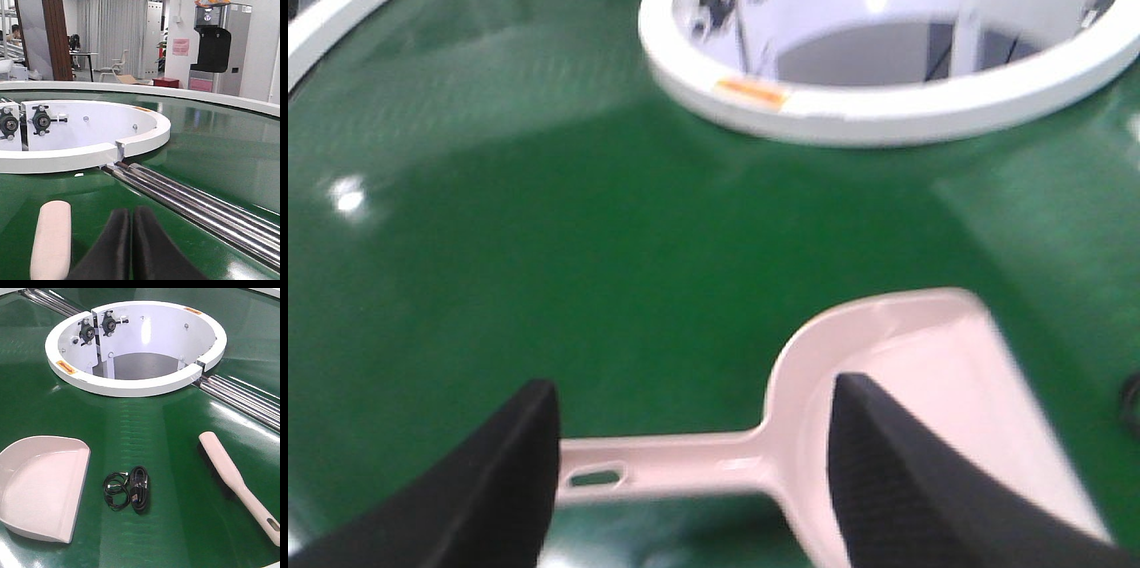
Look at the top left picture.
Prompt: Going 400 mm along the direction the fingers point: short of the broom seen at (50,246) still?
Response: no

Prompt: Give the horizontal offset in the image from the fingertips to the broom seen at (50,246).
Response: left by 3.0 in

